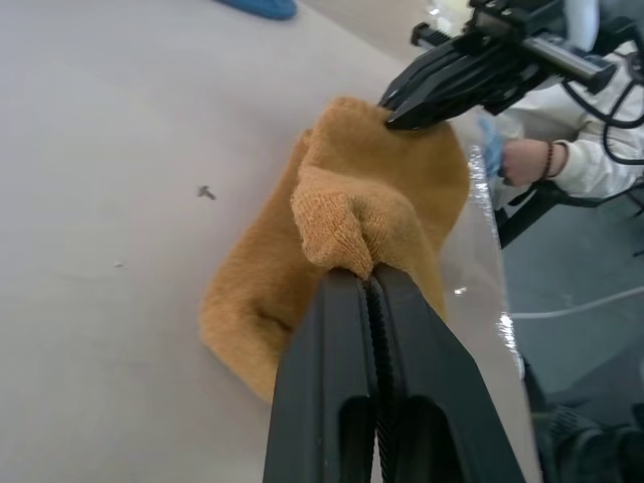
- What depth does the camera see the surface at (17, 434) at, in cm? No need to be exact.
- 10 centimetres
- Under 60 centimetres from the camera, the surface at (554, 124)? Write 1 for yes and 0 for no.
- 0
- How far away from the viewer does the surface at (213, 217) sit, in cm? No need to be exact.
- 17 centimetres
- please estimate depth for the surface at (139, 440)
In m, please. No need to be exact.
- 0.11 metres
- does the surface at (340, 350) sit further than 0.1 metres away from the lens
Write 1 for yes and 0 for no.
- 0
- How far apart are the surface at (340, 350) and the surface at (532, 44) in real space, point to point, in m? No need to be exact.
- 0.19 metres
